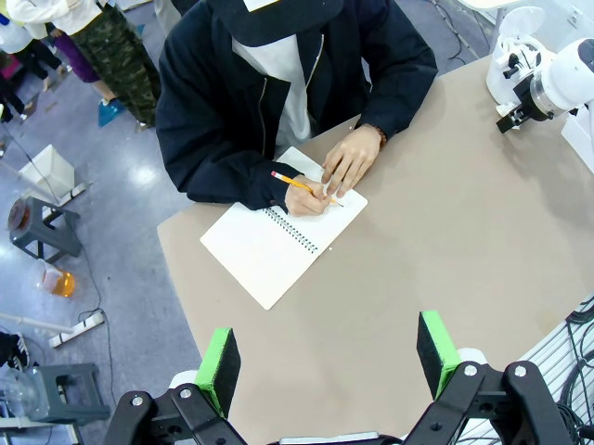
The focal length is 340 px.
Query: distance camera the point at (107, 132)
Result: About 214.9 centimeters from the camera.
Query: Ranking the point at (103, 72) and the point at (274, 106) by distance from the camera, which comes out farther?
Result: My answer is the point at (103, 72).
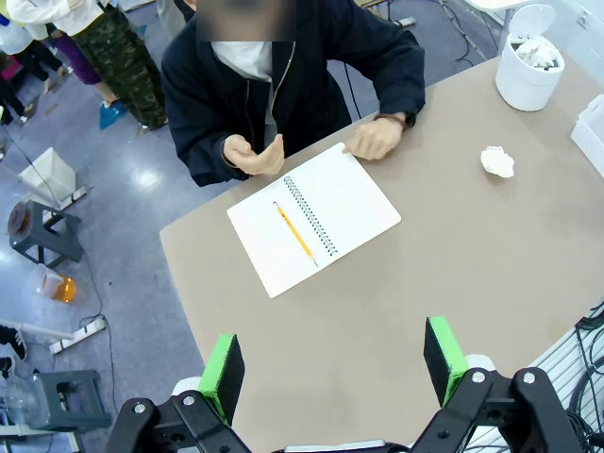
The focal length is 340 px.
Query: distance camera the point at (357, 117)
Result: About 178.4 centimeters from the camera.
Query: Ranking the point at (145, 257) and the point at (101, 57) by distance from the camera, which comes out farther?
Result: My answer is the point at (145, 257).
